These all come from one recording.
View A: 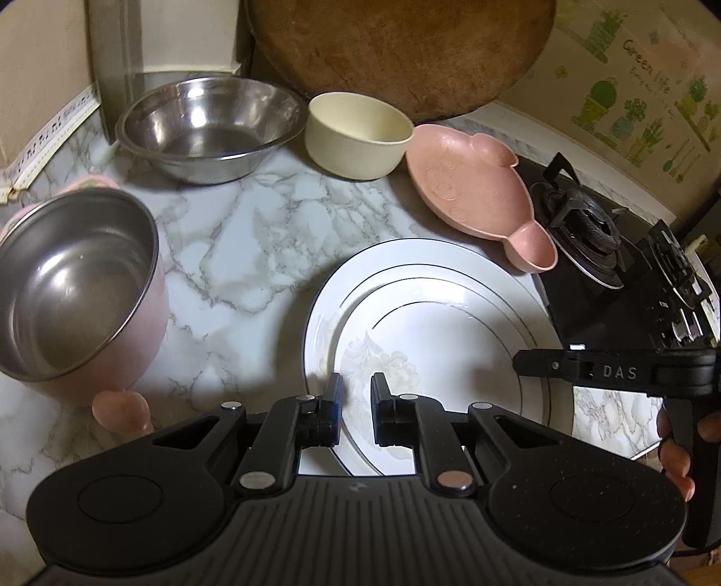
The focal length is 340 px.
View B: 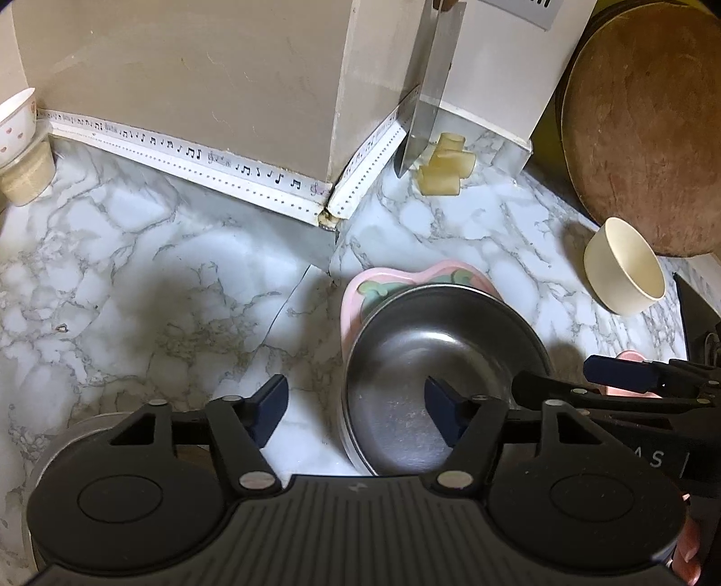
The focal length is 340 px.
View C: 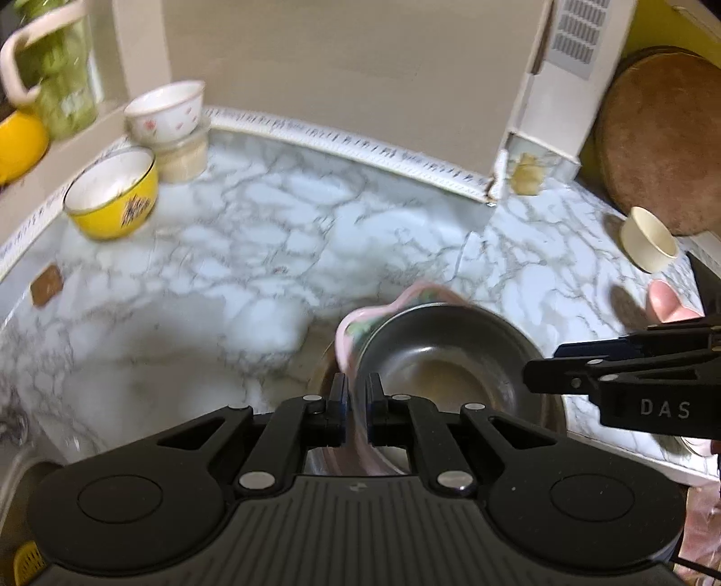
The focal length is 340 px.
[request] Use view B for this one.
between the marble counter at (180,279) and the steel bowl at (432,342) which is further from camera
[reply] The more distant is the marble counter.
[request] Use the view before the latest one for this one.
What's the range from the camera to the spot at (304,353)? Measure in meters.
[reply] 0.230 m, roughly.
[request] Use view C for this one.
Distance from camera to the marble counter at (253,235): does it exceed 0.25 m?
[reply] Yep.
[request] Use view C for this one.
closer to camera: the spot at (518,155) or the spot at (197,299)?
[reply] Pretty sure it's the spot at (197,299).
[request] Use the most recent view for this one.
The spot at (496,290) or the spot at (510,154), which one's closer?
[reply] That would be the spot at (496,290).
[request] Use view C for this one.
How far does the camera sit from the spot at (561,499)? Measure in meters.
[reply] Approximately 0.047 m.
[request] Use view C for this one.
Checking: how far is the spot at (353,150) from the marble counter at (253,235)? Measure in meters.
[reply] Approximately 0.153 m.
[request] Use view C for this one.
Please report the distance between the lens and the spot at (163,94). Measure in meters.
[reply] Its depth is about 0.346 m.
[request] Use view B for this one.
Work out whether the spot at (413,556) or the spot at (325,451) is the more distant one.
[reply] The spot at (325,451) is farther.
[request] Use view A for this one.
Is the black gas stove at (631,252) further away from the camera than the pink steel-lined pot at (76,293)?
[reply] Yep.
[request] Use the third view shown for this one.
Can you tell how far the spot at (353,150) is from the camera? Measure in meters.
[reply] Its depth is about 0.371 m.
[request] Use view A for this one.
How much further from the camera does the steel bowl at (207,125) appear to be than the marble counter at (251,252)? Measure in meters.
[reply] Roughly 0.070 m.
